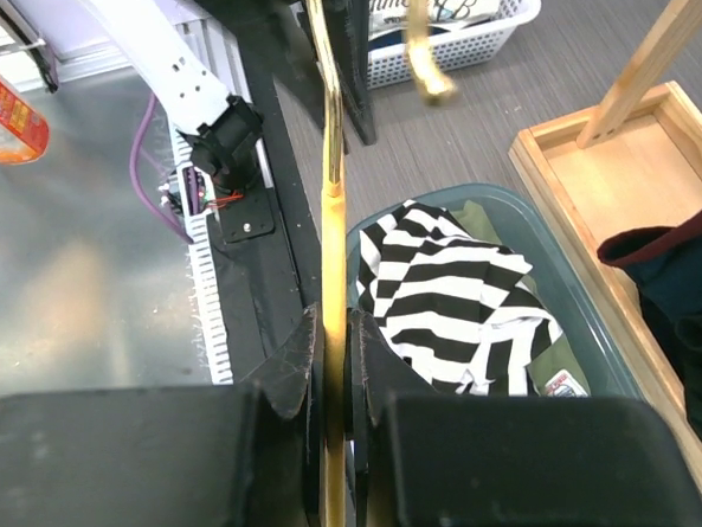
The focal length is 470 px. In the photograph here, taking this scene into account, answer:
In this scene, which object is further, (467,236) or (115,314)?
(115,314)

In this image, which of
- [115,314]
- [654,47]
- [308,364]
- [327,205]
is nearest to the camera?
[308,364]

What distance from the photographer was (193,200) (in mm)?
642

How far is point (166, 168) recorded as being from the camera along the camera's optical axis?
66.1 centimetres

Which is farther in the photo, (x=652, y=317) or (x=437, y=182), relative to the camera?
(x=437, y=182)

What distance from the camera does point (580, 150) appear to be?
64.1 cm

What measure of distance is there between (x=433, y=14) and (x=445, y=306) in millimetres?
441

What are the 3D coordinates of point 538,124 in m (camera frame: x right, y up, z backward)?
(0.245, 0.182, -0.603)

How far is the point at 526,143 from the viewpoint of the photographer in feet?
1.966

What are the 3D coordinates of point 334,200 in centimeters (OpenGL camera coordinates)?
(-0.4, 1.6, -12.1)

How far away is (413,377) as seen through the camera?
88 mm

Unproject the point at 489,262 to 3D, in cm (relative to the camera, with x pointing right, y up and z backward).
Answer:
(12.6, 0.1, -42.3)

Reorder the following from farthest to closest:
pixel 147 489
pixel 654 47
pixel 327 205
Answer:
pixel 654 47 → pixel 327 205 → pixel 147 489

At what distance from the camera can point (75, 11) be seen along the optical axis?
670 mm

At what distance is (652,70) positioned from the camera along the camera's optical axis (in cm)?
51.4

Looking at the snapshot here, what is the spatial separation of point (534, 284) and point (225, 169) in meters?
0.381

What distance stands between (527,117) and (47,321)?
711 mm

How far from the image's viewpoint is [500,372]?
0.421 m

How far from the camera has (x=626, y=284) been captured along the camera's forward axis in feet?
1.746

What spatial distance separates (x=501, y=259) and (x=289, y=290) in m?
0.277

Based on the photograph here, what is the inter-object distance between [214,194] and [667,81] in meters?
0.686

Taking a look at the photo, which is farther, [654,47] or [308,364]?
[654,47]

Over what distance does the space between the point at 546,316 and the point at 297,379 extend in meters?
0.365
